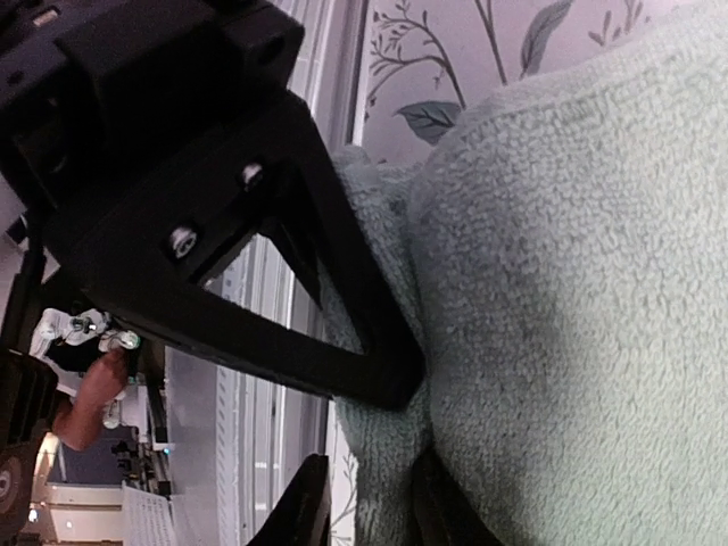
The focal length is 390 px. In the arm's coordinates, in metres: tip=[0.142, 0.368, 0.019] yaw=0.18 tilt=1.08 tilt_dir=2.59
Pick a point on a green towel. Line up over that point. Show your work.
Green towel: at (552, 250)
Going straight down, the gripper lands at: (370, 468)
Offset right in the picture: about 0.050 m
Offset up in the picture: about 0.049 m
Picture right, in the arm's axes = (cos(yaw), sin(yaw)) = (cos(0.18), sin(0.18)) = (0.984, 0.179)
Picture up, in the arm's axes = (-sin(yaw), cos(yaw)) = (-0.179, 0.984)
Move = offset right * picture right + offset up * picture up = 0.050 * (0.984, 0.179) + 0.049 * (-0.179, 0.984) = (0.040, 0.057) m
Goal = tip + move = (0.142, 0.368) + (0.040, 0.057) = (0.182, 0.425) m
Length of the move = sqrt(0.040^2 + 0.057^2) = 0.070 m
Lined up before the move (within 0.02 m)? 0.070 >= 0.02, so no
